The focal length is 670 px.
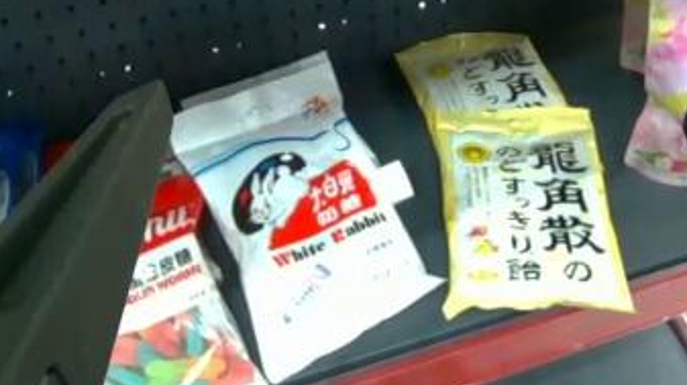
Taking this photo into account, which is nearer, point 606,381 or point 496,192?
point 496,192

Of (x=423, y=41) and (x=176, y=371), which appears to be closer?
(x=176, y=371)

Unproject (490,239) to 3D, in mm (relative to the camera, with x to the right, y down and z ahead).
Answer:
(109, 34, 490)

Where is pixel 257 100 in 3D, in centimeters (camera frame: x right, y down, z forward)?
(-6.7, -7.4, 53.8)

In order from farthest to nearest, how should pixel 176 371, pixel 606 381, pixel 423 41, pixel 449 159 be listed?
1. pixel 606 381
2. pixel 423 41
3. pixel 449 159
4. pixel 176 371

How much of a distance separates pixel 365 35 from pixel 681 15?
27.5 cm

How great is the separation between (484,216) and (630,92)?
221mm

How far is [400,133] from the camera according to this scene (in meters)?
0.582

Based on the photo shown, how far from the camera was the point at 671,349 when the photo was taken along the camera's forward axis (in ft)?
2.804

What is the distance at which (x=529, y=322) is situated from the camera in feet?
1.568

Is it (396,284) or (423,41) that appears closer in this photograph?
(396,284)

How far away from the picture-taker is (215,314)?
46.6 centimetres

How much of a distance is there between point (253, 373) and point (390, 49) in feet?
1.078

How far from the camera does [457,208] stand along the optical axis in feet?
1.678

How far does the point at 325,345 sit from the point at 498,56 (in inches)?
12.49

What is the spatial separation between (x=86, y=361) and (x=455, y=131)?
490 mm

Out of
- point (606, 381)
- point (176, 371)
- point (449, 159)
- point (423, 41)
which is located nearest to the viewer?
point (176, 371)

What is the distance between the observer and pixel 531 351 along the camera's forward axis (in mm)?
490

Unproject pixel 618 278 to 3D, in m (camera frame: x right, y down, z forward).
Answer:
(0.197, 0.061, 0.472)

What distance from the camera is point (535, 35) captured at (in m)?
0.655

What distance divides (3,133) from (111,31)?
0.412 ft

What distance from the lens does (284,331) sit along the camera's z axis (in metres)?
0.466

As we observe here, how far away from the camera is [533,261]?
478 millimetres
